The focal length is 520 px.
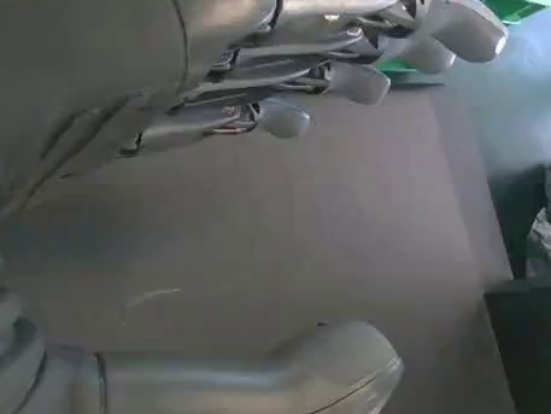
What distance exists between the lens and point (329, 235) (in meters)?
0.27

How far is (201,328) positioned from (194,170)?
0.217ft

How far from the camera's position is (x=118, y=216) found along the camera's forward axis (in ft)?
0.67

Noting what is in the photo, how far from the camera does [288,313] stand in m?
0.24

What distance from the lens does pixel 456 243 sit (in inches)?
13.26

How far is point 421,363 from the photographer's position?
285mm

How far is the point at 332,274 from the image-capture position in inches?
10.28

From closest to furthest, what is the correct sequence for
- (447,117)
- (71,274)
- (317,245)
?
1. (71,274)
2. (317,245)
3. (447,117)

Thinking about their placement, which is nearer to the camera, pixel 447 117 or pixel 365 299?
pixel 365 299

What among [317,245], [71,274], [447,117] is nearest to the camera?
[71,274]

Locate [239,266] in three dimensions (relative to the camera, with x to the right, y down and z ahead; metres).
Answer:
(-0.015, 0.026, 0.229)

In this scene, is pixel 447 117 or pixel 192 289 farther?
pixel 447 117

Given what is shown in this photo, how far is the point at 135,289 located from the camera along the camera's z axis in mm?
201

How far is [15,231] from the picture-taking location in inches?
7.16

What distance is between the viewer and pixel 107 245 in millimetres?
199

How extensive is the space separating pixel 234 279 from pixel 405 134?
16.8 cm

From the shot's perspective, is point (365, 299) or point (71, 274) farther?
point (365, 299)

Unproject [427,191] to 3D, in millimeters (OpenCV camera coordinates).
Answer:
(100, -10, 331)

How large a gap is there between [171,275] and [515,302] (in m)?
0.23

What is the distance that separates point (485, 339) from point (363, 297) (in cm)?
11.9

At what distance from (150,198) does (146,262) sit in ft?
0.08

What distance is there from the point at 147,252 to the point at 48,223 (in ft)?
0.12

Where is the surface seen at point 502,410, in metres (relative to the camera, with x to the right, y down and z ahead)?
(0.151, 0.137, 0.322)
